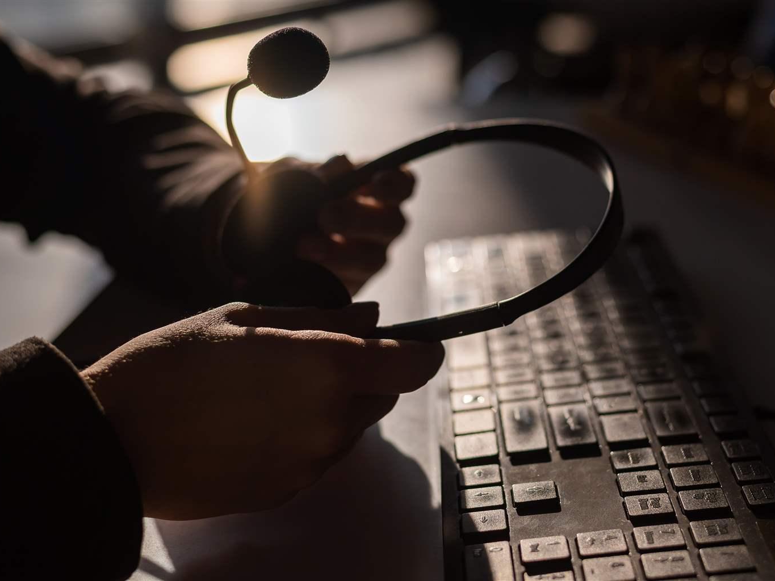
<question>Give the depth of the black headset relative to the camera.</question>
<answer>Looks like 37.9 centimetres.</answer>
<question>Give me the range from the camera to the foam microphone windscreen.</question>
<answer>That's 37.3 centimetres.</answer>
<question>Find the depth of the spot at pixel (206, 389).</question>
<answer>The depth is 34.8 centimetres.</answer>
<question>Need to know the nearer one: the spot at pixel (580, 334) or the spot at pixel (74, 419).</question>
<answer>It's the spot at pixel (74, 419).</answer>
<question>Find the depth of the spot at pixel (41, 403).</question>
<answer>Roughly 32.9 centimetres.</answer>
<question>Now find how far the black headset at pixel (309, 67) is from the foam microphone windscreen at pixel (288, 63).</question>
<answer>I get 1.0 centimetres.</answer>
